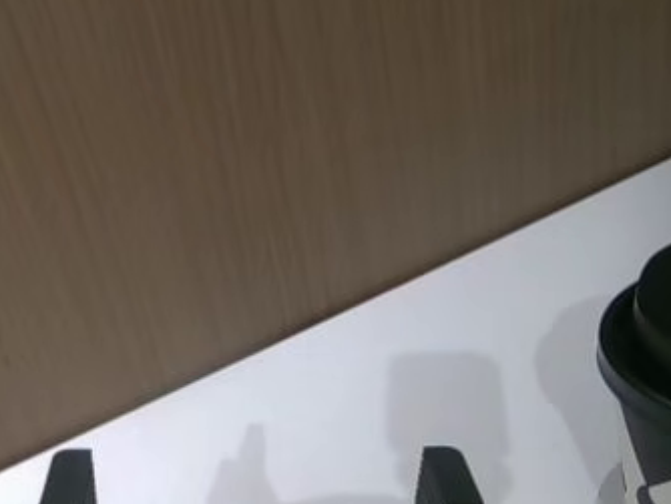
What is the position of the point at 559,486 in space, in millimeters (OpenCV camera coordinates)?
(86, 92, 315)

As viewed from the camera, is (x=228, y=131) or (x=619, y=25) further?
(x=619, y=25)

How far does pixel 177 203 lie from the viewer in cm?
37.5

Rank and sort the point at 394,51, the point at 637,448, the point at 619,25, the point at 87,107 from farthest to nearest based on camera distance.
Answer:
the point at 619,25, the point at 394,51, the point at 87,107, the point at 637,448

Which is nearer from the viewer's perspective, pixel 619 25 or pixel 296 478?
pixel 296 478

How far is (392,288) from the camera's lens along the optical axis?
478mm

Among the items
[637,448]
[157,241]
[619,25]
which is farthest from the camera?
[619,25]

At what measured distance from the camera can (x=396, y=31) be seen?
414 millimetres

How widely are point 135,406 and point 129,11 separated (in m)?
0.196

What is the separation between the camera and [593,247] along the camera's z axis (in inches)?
18.78

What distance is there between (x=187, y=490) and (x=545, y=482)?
149mm

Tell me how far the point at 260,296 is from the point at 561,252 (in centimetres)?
17.9

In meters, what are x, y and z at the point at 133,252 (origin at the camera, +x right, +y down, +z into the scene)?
(-0.097, 0.000, 0.371)

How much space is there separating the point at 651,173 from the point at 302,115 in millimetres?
271

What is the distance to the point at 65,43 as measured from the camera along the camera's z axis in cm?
32.0

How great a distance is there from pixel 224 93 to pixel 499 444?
0.199m

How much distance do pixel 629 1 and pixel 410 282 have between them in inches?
8.34

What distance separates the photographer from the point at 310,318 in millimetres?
448

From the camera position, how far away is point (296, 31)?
381 mm

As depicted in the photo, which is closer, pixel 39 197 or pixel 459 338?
pixel 39 197

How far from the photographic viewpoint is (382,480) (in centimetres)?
32.9

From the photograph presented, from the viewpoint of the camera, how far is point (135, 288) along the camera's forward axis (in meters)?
0.377

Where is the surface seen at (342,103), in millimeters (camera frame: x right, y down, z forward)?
(2, -75, 410)
